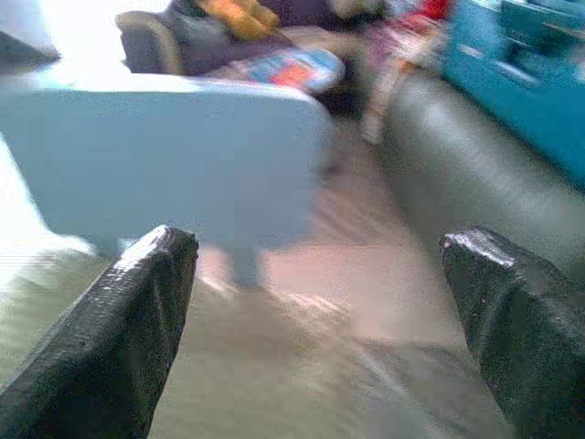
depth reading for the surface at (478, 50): 32 inches
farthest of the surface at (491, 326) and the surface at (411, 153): The surface at (411, 153)
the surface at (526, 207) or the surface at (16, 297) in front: The surface at (16, 297)
